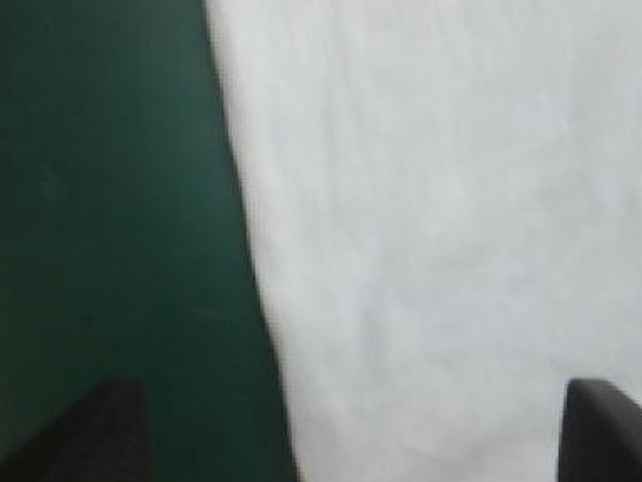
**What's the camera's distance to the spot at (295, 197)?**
approximately 21.3 cm

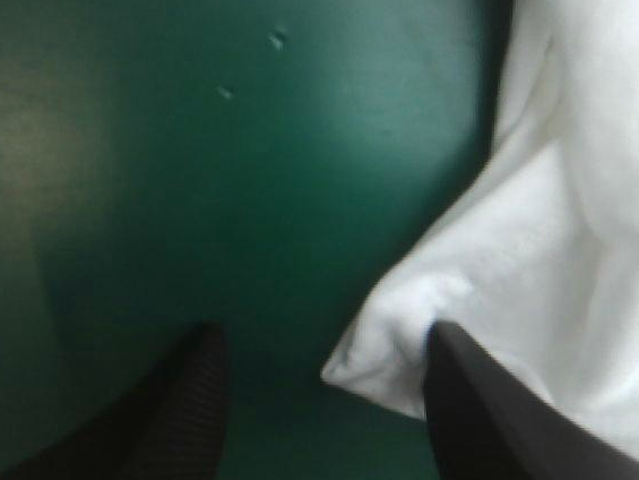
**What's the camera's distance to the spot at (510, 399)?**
approximately 8.6 cm

